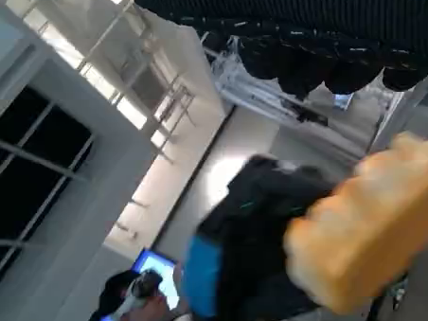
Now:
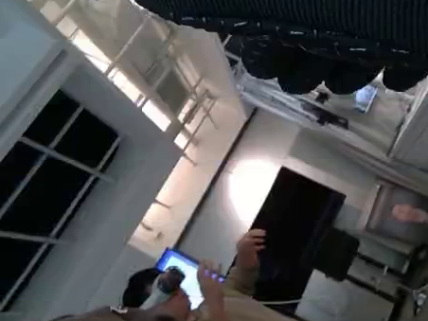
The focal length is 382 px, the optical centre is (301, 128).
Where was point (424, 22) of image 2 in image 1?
on the gripper
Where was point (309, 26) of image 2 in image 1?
on the gripper
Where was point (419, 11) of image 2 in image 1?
on the gripper
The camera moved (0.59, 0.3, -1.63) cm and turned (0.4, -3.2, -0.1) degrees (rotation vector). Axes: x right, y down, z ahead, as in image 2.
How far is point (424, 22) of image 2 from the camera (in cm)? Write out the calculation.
Match in image 1: it moves with the camera, so can't triangulate
Depth ~ 7.0 cm
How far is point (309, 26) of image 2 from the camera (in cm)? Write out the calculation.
Match in image 1: it moves with the camera, so can't triangulate
Depth ~ 7.9 cm
